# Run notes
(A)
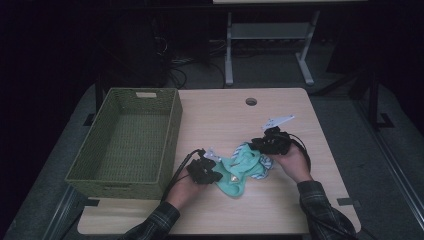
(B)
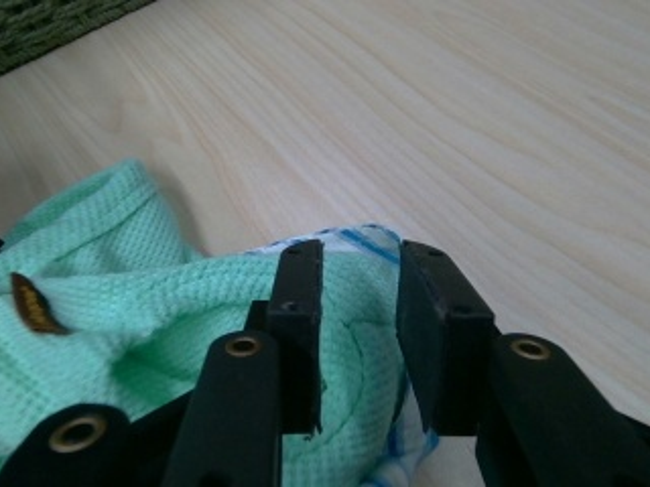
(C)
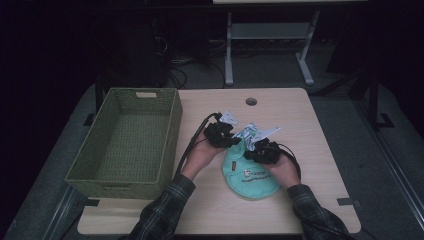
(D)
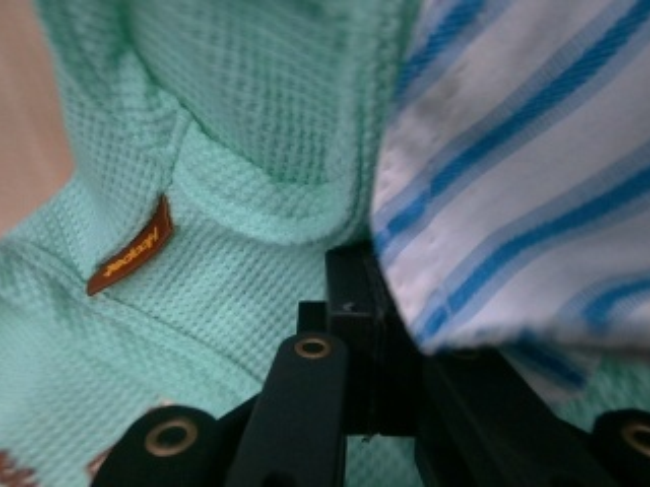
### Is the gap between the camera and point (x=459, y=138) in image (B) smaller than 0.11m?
no

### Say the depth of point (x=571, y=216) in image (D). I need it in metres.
0.063

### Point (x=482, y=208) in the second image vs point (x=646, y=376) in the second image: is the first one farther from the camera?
yes

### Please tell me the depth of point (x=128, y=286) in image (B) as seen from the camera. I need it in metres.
0.122

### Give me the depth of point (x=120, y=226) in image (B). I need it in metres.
0.165

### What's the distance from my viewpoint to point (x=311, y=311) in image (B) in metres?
0.072

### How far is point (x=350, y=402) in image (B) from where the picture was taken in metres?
0.103

